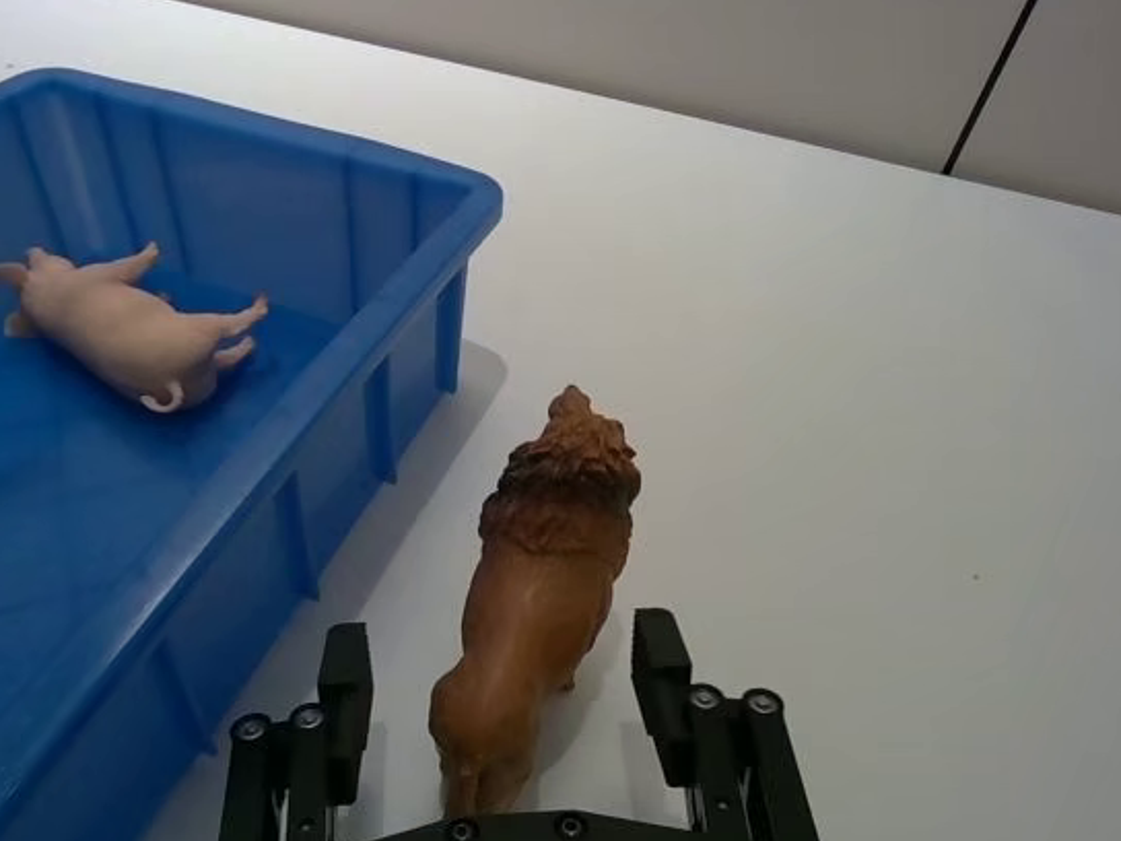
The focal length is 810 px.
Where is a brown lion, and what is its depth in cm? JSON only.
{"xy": [557, 524], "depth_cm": 17.6}
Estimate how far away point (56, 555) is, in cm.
22.4
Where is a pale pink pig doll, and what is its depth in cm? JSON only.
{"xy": [155, 353], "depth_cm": 24.9}
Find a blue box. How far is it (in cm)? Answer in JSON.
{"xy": [62, 569], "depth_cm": 22.1}
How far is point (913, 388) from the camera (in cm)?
31.0
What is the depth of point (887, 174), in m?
0.430
